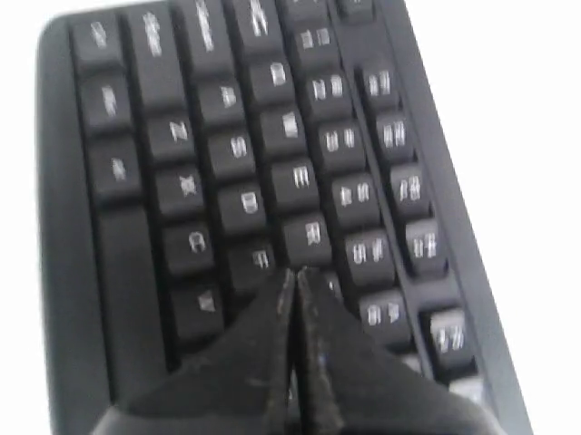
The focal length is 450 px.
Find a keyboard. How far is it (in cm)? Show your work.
Pixel: (229, 140)
Edges: (40, 217), (467, 217)
Size in pixels = 467 - 40 = 427 px
Physical size ~ 14.0 cm
Distance from the camera = focal length * physical size / size in pixels = 450 * 14.0 / 427 = 14.8 cm
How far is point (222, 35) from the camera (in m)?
0.157
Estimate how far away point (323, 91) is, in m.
0.154
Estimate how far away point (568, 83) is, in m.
0.188
